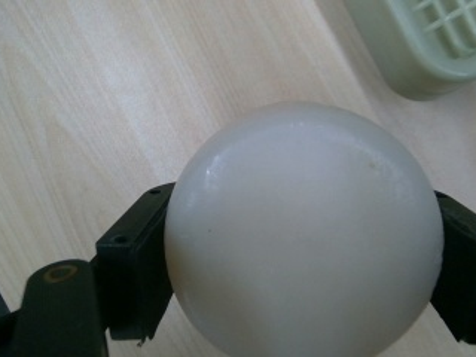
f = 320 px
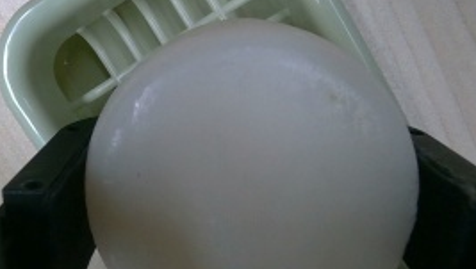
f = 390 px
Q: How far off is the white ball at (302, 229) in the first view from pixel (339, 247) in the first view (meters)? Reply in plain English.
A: Around 0.009 m.
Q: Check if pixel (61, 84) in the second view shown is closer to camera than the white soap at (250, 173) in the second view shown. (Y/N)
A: N
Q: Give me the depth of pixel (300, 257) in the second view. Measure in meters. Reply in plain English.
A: About 0.075 m from the camera.
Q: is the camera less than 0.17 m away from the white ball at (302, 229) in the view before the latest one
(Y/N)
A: Y
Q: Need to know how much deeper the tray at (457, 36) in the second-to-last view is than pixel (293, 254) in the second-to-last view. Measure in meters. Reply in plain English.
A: Roughly 0.060 m farther from the camera.
